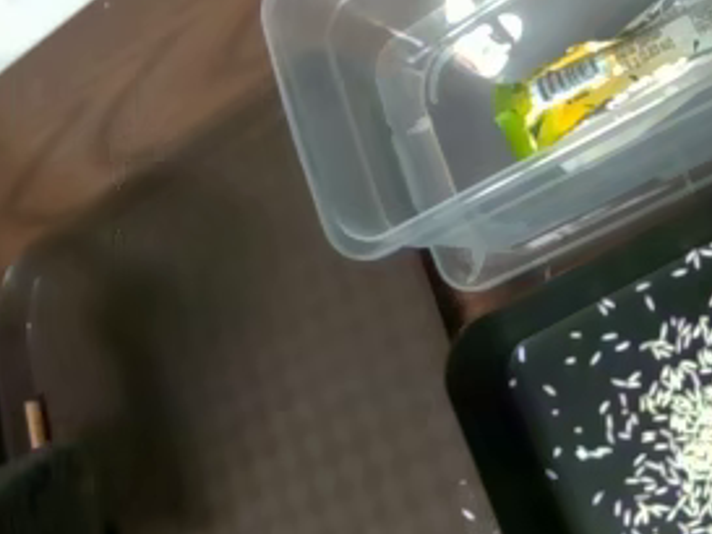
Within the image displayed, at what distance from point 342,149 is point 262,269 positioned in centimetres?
14.5

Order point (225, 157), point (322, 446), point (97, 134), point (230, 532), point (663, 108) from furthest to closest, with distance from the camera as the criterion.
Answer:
1. point (97, 134)
2. point (225, 157)
3. point (230, 532)
4. point (322, 446)
5. point (663, 108)

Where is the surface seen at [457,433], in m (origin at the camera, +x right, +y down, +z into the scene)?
(0.047, 0.076, 0.388)

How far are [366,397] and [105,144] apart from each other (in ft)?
0.81

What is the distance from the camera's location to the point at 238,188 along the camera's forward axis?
0.48 meters

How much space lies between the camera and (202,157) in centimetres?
50.3

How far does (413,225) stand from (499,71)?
0.431 feet

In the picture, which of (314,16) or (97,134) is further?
(97,134)

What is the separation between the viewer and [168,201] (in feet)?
1.69

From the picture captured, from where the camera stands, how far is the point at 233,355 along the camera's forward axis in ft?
1.55

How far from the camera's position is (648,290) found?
1.123ft

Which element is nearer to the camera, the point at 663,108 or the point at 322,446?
the point at 663,108

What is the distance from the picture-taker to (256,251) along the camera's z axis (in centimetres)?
47.1

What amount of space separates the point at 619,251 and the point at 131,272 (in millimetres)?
300

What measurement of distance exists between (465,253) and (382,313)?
55mm

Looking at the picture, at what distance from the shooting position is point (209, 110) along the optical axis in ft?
1.65

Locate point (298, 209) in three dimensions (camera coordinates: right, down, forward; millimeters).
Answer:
(-28, -31, 457)

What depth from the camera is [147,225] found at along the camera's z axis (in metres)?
0.52

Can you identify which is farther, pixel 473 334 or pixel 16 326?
pixel 16 326

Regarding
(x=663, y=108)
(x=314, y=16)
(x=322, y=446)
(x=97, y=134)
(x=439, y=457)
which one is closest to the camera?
(x=663, y=108)

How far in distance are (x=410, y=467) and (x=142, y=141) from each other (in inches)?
10.36

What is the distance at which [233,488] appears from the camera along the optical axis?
46.3cm

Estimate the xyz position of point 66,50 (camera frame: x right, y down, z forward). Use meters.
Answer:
(-0.187, -0.143, 0.587)
